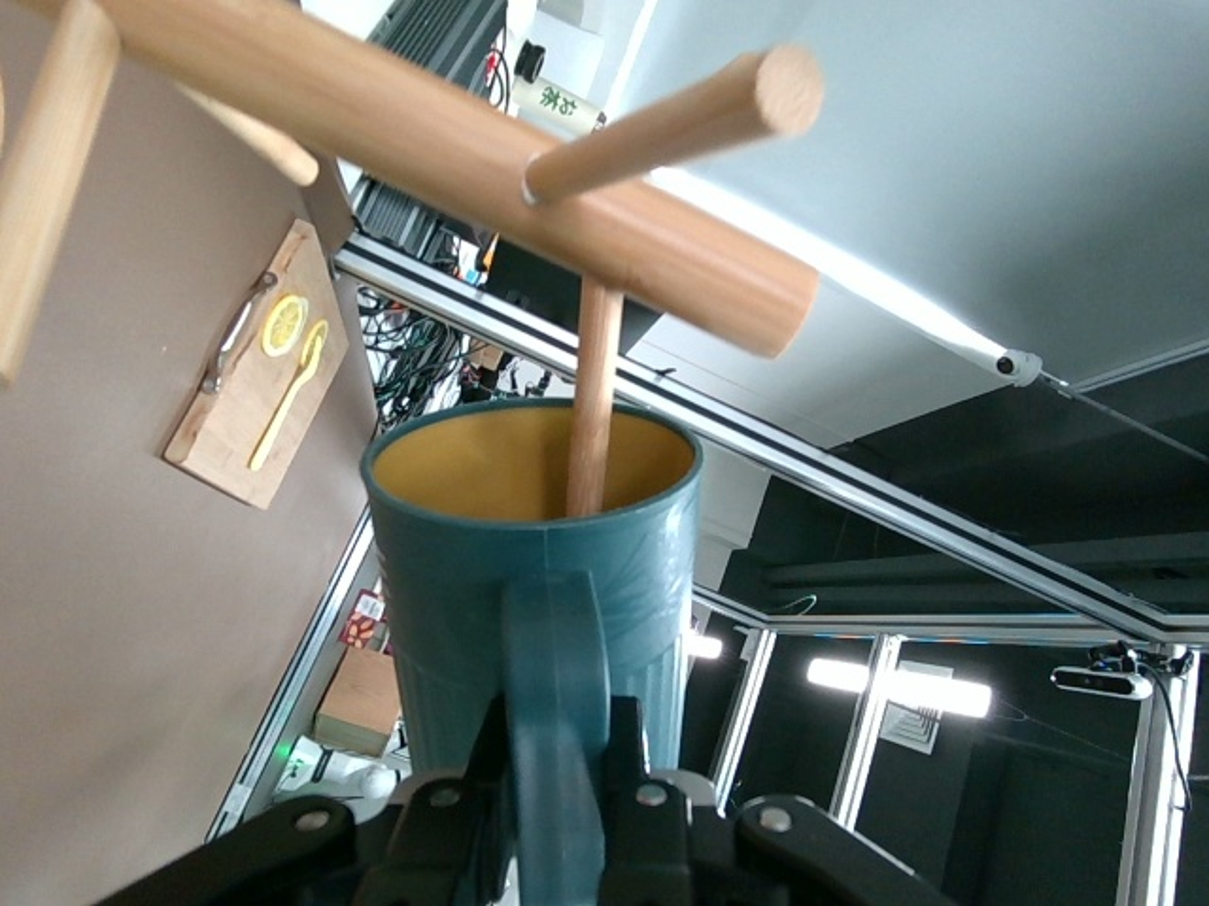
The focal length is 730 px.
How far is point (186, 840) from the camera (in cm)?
145.1
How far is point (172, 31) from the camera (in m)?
0.142
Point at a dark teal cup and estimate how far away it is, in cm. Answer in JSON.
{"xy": [535, 604], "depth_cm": 13.5}
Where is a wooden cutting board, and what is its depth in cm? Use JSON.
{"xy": [216, 438], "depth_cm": 63.9}
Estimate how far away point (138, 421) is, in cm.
52.8
